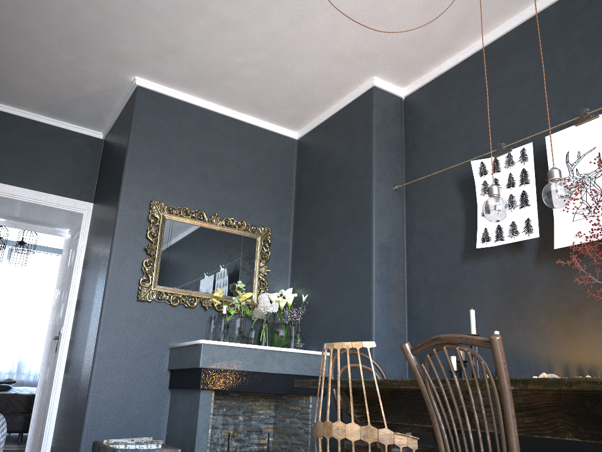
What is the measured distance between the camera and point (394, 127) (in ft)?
13.2

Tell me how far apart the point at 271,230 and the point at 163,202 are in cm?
94

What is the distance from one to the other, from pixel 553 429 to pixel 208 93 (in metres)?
3.57

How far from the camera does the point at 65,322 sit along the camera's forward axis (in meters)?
4.49

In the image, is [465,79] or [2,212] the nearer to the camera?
[465,79]

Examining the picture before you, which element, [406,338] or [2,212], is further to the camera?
[2,212]

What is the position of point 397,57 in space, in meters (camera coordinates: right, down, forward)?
(0.69, -1.26, 3.74)

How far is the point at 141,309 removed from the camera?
12.3 ft

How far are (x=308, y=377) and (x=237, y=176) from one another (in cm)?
178

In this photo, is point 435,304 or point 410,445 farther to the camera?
point 435,304

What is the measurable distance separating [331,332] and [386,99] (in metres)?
1.83

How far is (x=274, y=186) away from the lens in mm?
4615

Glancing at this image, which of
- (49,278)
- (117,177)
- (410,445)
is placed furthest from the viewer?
(49,278)

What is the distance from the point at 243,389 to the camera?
11.1ft

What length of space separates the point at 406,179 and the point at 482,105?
2.53ft

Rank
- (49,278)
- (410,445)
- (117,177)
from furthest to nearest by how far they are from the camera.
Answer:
(49,278)
(117,177)
(410,445)

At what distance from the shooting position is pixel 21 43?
3775 mm

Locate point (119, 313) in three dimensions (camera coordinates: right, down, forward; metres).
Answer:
(-1.27, 0.55, 3.65)

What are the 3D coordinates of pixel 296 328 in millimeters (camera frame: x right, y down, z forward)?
(-33, 703, 3914)

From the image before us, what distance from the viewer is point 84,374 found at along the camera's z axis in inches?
144

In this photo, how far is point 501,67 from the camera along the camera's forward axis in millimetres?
3339

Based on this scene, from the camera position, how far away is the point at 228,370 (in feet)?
11.1

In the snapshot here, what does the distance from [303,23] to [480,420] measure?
268 cm
